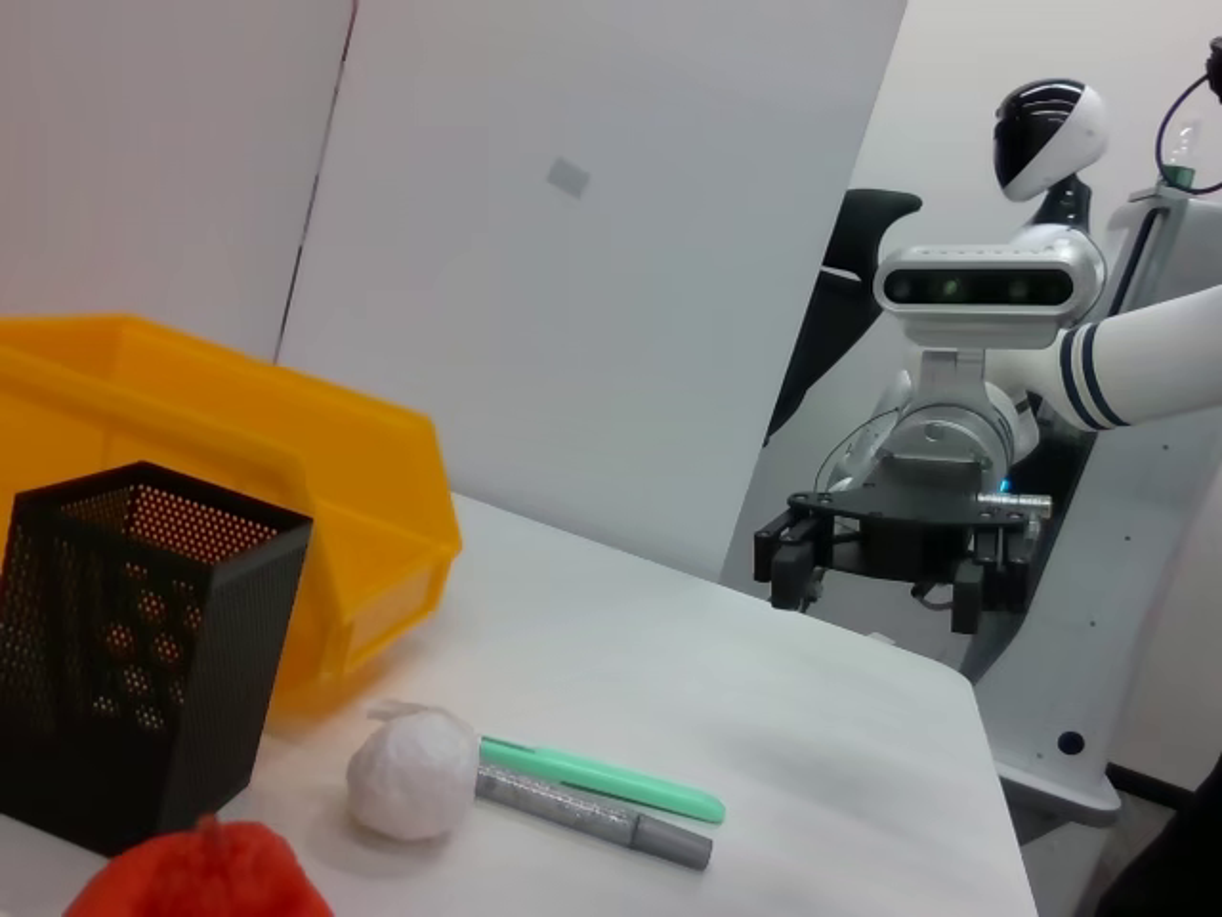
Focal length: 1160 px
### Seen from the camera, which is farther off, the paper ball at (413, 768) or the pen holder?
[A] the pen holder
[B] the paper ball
B

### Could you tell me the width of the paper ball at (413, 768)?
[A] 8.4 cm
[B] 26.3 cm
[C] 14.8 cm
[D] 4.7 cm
D

